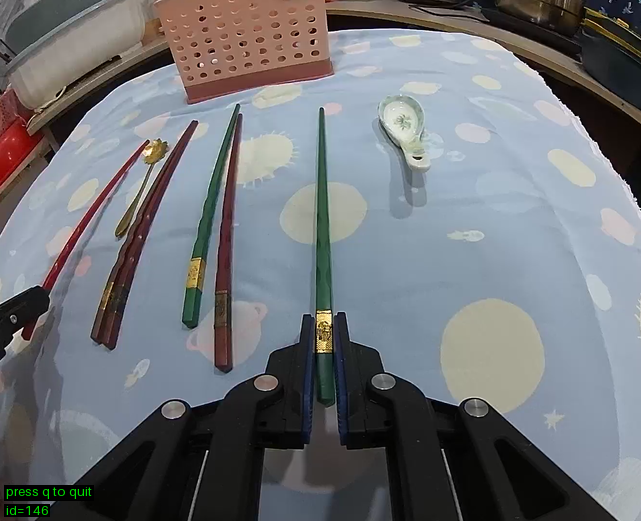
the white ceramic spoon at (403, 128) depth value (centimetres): 21.2
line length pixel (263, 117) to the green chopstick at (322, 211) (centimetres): 14.6
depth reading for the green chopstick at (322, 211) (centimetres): 17.3
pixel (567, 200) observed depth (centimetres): 15.0
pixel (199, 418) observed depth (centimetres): 6.3
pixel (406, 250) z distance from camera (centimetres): 15.1
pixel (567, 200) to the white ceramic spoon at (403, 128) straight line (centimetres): 13.6
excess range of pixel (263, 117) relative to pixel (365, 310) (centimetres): 12.1
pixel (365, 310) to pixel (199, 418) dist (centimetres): 9.0
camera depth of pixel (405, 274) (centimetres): 14.3
